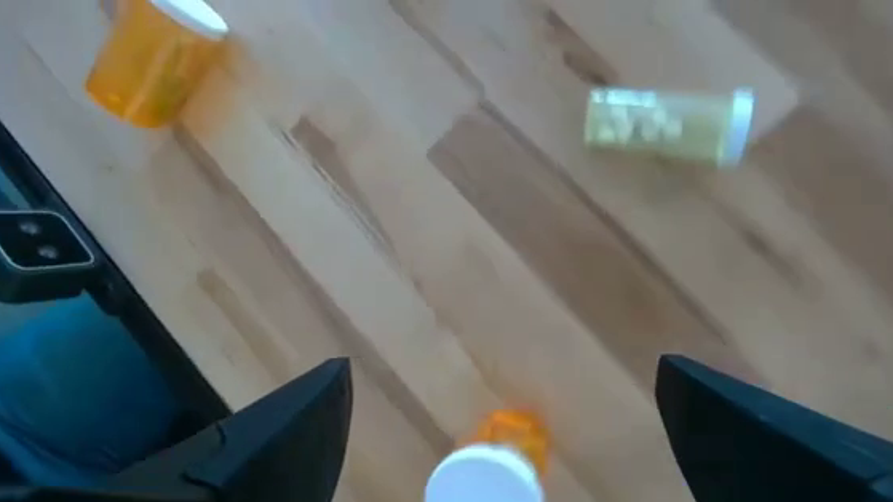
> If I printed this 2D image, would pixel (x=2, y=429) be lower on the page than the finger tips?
yes
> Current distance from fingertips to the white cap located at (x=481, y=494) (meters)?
0.101 m
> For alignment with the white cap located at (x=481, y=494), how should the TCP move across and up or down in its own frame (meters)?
0.003 m left / 0.083 m down
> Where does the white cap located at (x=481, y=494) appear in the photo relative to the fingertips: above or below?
below
